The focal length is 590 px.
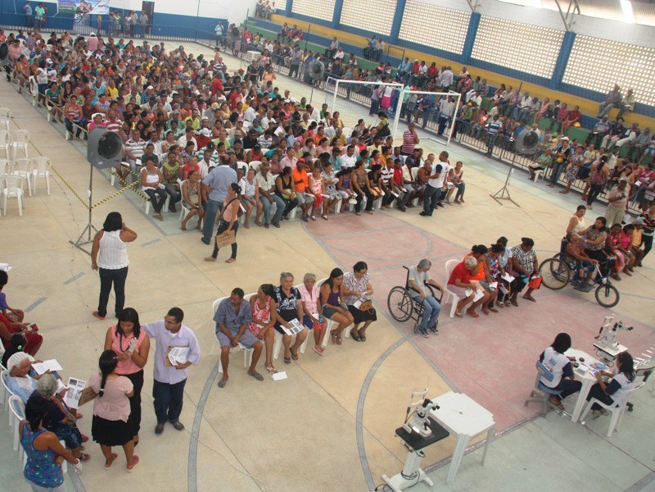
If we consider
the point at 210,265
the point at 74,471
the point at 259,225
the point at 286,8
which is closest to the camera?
the point at 74,471

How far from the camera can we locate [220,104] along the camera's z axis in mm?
17484

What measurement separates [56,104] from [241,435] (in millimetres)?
13466

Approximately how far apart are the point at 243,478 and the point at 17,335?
2.97 m

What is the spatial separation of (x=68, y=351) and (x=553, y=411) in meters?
6.55

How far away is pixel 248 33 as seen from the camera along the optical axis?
118ft

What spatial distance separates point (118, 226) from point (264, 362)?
264 centimetres

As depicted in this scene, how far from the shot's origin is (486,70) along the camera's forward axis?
28125mm

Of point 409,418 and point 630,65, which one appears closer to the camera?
point 409,418

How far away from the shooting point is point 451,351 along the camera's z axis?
30.1 ft

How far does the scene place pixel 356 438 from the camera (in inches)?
277

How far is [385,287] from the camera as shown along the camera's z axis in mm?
10758

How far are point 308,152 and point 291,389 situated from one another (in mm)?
7559

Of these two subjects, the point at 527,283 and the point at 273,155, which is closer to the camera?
the point at 527,283

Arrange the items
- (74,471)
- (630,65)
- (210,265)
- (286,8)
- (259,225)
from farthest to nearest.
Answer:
(286,8) > (630,65) > (259,225) > (210,265) > (74,471)

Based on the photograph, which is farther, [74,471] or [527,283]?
[527,283]

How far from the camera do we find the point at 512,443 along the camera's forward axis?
745 centimetres

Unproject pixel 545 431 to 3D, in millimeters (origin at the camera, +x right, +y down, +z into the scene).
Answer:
(2873, 2442, 7777)

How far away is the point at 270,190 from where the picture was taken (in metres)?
12.5

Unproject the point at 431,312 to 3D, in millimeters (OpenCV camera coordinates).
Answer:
(1647, 1053, 9320)

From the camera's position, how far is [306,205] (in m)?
13.0

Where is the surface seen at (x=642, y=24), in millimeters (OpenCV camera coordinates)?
(11875, -8354, 22281)

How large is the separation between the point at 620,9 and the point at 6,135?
71.9 feet
